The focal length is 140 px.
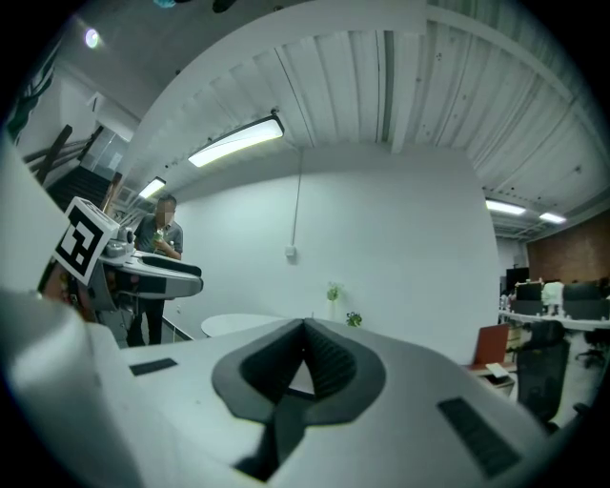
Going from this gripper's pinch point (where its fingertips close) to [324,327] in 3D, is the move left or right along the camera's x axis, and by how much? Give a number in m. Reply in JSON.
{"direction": "right", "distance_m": 0.019}

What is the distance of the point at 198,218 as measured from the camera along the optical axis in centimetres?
185.0

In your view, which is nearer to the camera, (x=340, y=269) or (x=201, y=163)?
(x=340, y=269)

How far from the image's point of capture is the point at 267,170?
5.323ft

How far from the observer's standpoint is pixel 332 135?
132.5 cm

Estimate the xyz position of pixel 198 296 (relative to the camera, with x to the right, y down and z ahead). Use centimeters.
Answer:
(-137.6, 63.5, 152.1)

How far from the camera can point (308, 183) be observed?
1.396 meters

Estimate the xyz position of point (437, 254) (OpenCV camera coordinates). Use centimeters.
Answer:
(102.6, 6.3, 91.0)

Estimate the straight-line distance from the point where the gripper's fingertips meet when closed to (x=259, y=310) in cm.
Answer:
132.9

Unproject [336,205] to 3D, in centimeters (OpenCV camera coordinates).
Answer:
(26.7, -37.3, 125.0)

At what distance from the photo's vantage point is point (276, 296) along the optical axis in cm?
122.3

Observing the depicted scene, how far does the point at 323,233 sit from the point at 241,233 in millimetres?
911

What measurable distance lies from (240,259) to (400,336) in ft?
5.266

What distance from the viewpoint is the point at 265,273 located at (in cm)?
130.9

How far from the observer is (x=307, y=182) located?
1.399 m

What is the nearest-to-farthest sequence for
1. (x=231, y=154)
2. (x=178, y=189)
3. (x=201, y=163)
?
(x=201, y=163) → (x=231, y=154) → (x=178, y=189)

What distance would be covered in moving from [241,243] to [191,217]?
4.359 feet

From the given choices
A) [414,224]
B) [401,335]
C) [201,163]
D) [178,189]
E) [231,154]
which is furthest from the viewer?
[178,189]

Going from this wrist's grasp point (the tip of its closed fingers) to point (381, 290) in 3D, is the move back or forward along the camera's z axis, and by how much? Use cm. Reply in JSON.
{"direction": "forward", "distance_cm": 88.5}

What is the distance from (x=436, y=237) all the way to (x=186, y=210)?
11.168ft

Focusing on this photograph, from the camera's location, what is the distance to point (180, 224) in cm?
201.6

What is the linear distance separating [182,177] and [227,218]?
1620mm

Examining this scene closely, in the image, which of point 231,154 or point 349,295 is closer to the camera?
point 349,295

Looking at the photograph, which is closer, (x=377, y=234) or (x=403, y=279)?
(x=403, y=279)

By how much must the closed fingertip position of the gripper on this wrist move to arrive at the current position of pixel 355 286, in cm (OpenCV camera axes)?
(38.3, 25.2, 95.0)

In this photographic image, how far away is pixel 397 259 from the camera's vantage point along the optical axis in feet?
3.288

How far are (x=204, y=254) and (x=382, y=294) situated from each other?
6.650 feet
